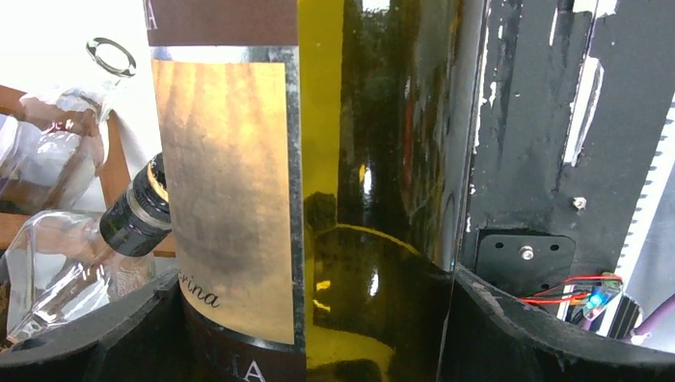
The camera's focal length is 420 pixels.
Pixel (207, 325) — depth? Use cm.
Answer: Close to 8.9 cm.
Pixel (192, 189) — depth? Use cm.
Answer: Close to 7.9 cm.
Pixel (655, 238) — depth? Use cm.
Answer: Close to 31.2 cm.
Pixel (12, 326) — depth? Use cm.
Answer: Close to 20.3 cm.
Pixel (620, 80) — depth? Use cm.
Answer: Close to 26.1 cm.
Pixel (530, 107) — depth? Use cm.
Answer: Close to 28.0 cm.
